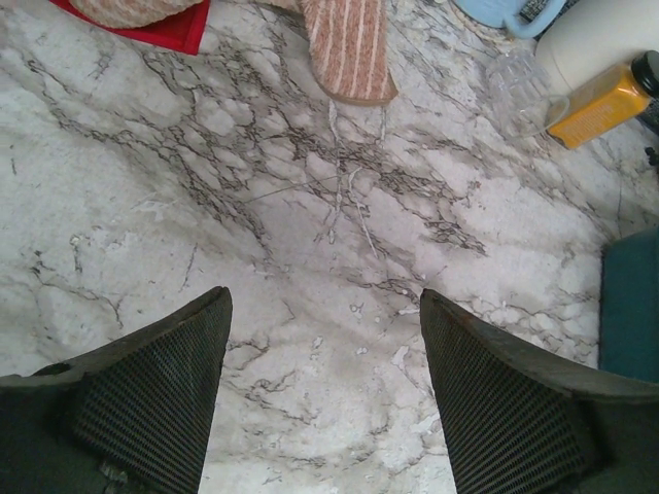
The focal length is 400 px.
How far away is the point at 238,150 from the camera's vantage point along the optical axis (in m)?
0.294

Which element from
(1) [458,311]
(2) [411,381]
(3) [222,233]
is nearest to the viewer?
(1) [458,311]

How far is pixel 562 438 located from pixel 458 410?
0.048m

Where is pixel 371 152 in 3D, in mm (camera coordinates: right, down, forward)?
(36, -81, 342)

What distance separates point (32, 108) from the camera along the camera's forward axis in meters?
0.247

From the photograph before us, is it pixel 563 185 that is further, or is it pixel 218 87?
pixel 563 185

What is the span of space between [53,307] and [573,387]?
0.251 metres

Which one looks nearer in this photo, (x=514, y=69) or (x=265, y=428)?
(x=265, y=428)

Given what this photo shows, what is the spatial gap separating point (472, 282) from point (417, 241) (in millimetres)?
62

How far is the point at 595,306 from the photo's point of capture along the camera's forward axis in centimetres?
40.1

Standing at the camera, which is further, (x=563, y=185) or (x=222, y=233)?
(x=563, y=185)

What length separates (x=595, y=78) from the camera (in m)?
0.415

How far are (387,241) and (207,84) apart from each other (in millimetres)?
182

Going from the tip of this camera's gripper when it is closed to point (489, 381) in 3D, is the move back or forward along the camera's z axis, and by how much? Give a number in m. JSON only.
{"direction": "back", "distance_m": 0.062}

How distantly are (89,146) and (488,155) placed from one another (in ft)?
1.131

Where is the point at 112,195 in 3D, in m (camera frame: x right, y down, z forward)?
(-0.136, -0.034, 0.252)

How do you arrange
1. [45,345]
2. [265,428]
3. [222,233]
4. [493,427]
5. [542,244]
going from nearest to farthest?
[493,427] < [45,345] < [265,428] < [222,233] < [542,244]

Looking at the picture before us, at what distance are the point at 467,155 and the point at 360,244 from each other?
0.159m

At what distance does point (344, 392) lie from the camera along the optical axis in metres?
0.275

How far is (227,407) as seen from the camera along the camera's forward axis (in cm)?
24.4

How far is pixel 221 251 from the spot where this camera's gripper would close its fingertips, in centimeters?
13.7

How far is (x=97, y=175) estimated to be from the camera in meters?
0.251

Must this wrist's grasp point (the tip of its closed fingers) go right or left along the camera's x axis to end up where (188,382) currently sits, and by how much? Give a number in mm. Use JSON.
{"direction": "left", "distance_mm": 30}

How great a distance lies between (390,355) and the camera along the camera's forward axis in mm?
296

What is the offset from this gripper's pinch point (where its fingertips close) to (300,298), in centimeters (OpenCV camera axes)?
(-1.4, 1.7, 13.1)

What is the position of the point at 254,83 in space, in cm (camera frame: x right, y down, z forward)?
(-5.8, -12.9, 31.5)

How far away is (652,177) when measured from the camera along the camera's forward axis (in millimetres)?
511
